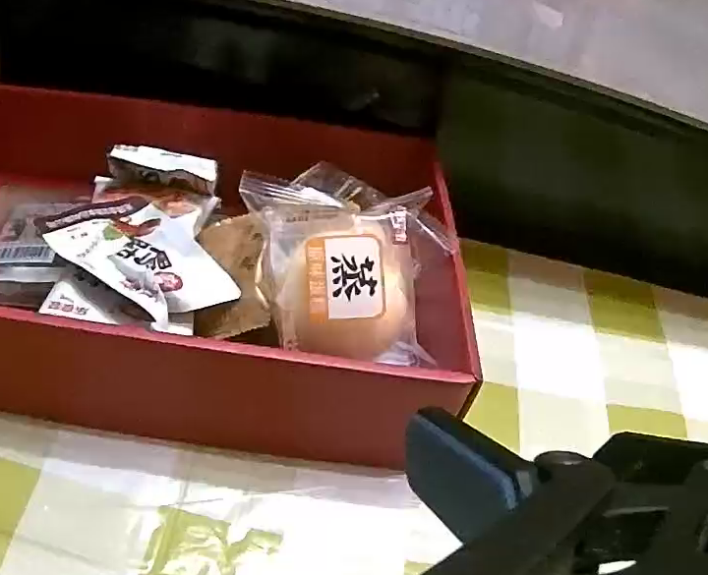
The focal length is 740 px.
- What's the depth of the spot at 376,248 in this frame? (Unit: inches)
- 12 in.
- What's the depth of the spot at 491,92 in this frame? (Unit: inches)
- 16 in.
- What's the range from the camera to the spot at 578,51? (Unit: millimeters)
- 409 mm.
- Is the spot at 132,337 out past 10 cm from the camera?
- Yes.
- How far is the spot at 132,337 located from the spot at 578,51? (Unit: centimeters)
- 30 cm.
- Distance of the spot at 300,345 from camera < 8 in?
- No.
